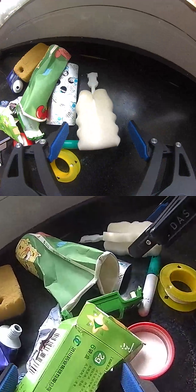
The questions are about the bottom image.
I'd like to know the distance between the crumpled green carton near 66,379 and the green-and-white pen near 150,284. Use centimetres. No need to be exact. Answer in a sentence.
The crumpled green carton near 66,379 and the green-and-white pen near 150,284 are 13 centimetres apart.
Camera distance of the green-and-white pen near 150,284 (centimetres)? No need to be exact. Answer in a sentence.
The estimated depth of the green-and-white pen near 150,284 from the camera is 18 centimetres.
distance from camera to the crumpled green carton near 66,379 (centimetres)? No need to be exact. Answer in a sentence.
In this image, the depth of the crumpled green carton near 66,379 is roughly 9 centimetres.
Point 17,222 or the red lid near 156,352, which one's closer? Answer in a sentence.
Comparing the red lid near 156,352 and point 17,222, the smaller distance from the camera belongs to the red lid near 156,352.
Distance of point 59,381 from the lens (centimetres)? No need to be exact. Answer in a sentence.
From where the picture was taken, point 59,381 is about 9 centimetres away.
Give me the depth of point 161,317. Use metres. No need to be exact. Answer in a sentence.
The camera is separated from point 161,317 by 0.17 metres.
